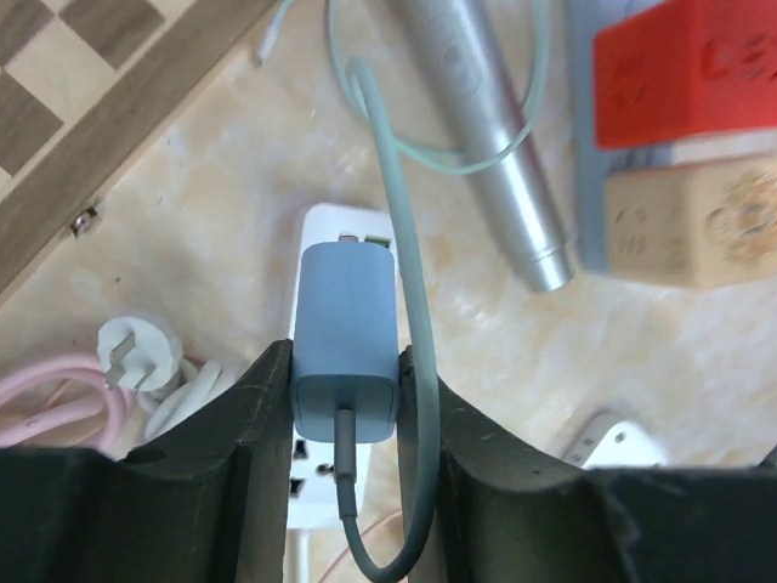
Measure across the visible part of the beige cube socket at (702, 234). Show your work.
Actual span ≈ 5.4 cm
Edges: (695, 165), (709, 288)
Span in pixels = √((709 - 695)² + (288 - 165)²) = 124 px
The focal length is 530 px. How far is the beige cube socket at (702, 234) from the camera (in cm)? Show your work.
Distance from the camera = focal length · actual span / span in pixels = 530 · 5.4 / 124 = 23.1 cm
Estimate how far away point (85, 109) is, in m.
0.22
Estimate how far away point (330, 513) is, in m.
0.26
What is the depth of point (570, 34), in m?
0.29
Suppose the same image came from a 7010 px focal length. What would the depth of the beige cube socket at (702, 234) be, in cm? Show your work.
Distance from the camera = focal length · actual span / span in pixels = 7010 · 5.4 / 124 = 305.3 cm
